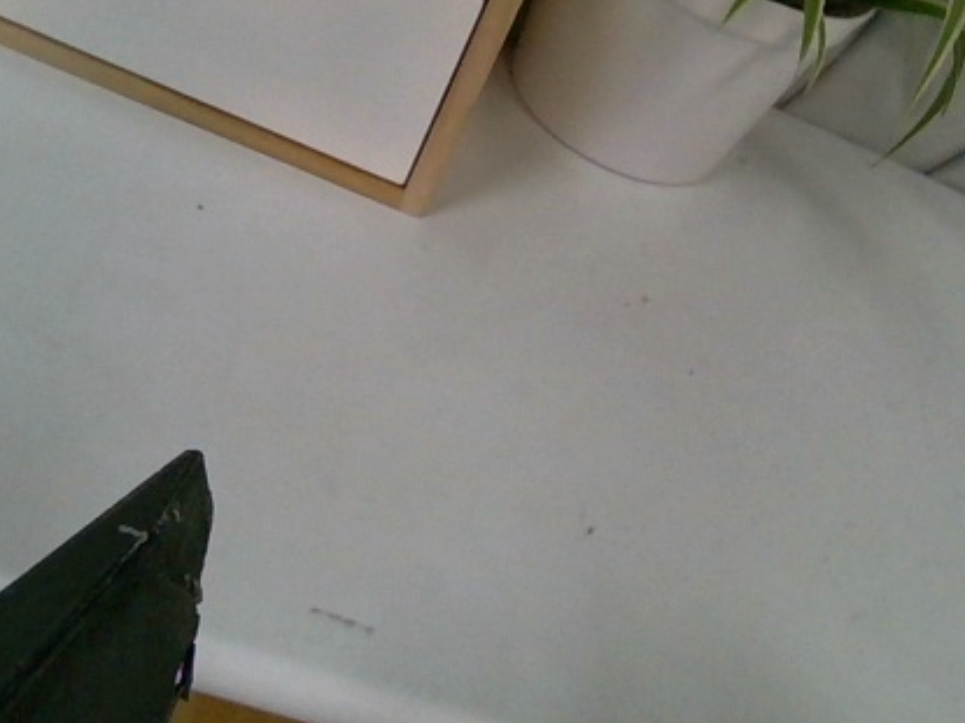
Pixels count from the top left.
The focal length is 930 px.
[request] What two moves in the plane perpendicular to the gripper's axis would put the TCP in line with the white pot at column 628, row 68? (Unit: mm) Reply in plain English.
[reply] Aligning the claw with the white pot at column 628, row 68 in the tool frame takes 57 millimeters to the right and 80 millimeters down.
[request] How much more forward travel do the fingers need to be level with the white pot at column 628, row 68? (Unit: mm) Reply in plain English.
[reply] Looks like 383 millimeters.
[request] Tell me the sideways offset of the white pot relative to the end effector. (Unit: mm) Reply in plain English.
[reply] Roughly 57 millimeters to the right for the white pot.
